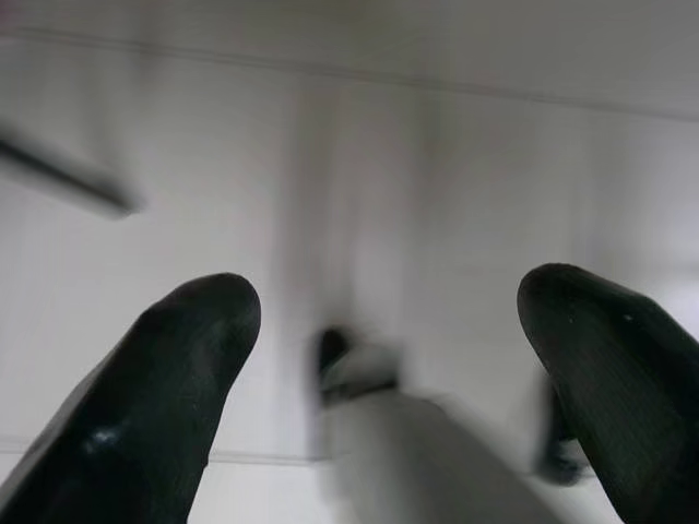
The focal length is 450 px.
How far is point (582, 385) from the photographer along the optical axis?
7.9 cm

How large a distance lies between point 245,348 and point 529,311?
63 mm

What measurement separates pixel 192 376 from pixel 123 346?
1.1cm

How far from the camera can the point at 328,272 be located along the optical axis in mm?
626

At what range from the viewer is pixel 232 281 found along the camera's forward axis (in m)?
0.096

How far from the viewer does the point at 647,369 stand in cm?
6.4

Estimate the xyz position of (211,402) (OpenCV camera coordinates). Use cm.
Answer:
(-2.5, 2.5, 7.8)

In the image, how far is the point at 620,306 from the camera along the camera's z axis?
72mm

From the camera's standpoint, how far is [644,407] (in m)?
0.064

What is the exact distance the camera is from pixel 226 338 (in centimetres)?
8.3

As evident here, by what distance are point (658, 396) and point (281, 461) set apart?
0.587 metres

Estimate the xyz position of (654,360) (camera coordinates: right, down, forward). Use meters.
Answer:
(0.043, 0.014, 0.063)

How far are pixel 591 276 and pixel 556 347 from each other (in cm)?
1.6

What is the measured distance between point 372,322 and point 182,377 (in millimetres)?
554

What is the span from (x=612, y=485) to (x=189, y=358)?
70 mm

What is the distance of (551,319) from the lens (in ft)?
0.288

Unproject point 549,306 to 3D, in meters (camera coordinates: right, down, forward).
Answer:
(0.039, 0.009, 0.088)

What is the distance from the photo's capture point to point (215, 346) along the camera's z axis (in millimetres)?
79
